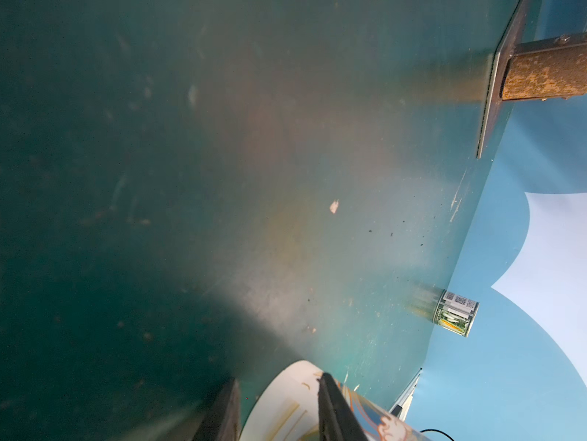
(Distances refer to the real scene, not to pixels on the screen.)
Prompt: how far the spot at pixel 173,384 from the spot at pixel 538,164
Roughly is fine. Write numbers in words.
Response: Sixty-five centimetres

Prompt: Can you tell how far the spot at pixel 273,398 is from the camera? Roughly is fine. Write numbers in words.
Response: Ten centimetres

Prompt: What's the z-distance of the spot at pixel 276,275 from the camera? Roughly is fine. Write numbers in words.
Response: Nine centimetres

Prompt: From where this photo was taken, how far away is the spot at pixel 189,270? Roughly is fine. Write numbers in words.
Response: Six centimetres

